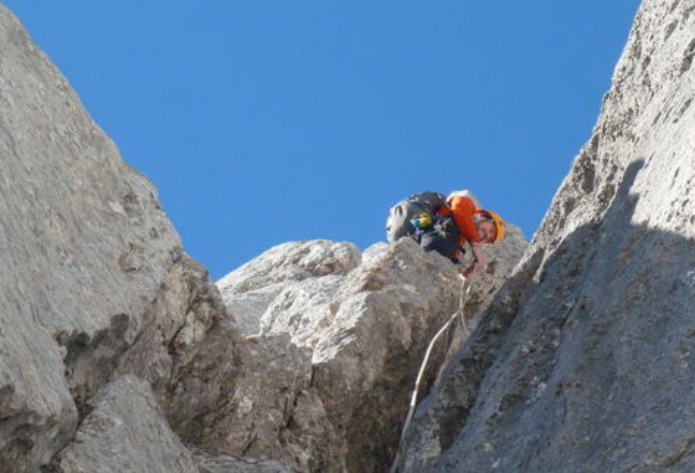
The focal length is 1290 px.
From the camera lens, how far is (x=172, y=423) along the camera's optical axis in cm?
1359

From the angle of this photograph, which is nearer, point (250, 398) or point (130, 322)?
point (130, 322)

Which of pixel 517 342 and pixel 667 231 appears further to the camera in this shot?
pixel 517 342

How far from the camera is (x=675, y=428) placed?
7.57 meters

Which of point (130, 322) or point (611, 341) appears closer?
point (611, 341)

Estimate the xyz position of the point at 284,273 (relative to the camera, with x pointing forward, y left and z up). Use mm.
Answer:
(26452, 1295, -768)

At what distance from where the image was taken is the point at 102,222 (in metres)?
12.2

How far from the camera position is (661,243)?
32.2 feet

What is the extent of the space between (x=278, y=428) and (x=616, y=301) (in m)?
6.13

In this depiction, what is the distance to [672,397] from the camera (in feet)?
26.1

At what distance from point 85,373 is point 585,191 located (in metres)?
6.40

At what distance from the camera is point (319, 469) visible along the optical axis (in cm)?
1521

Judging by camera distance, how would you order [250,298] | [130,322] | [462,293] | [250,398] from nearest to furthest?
[130,322]
[250,398]
[462,293]
[250,298]

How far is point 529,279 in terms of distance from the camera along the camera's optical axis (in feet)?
46.1

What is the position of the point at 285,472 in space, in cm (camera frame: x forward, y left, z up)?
(1327, 64, -243)

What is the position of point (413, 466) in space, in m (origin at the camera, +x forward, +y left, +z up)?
(12.41, -0.64, -2.21)

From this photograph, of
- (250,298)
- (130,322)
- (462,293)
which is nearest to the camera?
(130,322)

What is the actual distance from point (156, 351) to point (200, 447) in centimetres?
145

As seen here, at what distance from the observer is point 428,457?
40.6 ft

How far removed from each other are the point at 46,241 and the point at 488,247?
11.9 metres

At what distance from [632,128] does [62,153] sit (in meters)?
5.80

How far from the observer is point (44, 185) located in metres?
11.2

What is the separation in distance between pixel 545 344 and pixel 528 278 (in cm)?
241
